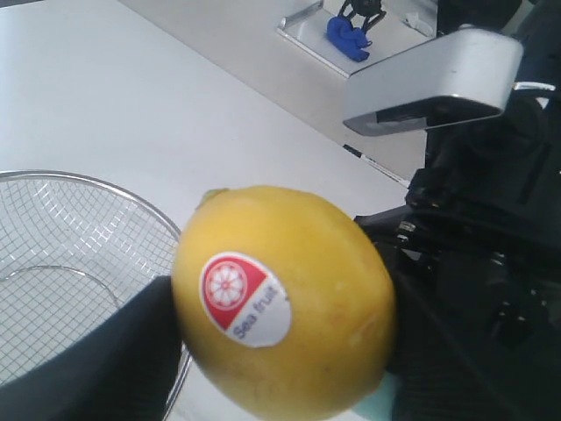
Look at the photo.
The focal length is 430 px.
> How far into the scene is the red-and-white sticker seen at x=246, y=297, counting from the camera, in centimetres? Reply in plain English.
The red-and-white sticker seen at x=246, y=297 is at a depth of 9.1 cm.
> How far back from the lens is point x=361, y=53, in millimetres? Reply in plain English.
Point x=361, y=53 is at a depth of 1117 mm.
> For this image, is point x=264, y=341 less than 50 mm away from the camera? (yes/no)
No
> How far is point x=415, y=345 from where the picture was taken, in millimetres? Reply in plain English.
The z-distance from the camera to point x=415, y=345 is 99 mm.
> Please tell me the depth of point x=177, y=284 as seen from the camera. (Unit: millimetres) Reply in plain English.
Point x=177, y=284 sits 103 mm from the camera.
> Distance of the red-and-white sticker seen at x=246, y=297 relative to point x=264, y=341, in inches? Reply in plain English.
Measured in 3D, the distance from point x=264, y=341 to the red-and-white sticker seen at x=246, y=297 is 0.4 in.
